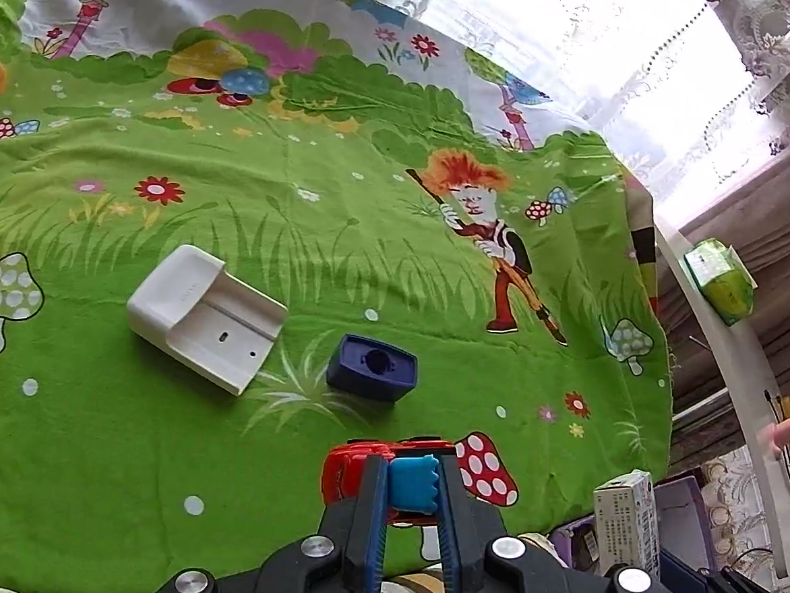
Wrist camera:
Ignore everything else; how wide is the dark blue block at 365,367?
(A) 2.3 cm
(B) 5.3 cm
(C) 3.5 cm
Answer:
C
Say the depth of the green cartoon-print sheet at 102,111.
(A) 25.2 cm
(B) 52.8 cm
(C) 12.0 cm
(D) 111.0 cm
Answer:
A
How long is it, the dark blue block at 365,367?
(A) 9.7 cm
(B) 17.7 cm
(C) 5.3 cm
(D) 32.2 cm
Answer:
C
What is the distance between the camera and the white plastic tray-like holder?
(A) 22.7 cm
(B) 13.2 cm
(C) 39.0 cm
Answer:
A
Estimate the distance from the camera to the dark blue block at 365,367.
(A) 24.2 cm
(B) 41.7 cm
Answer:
A
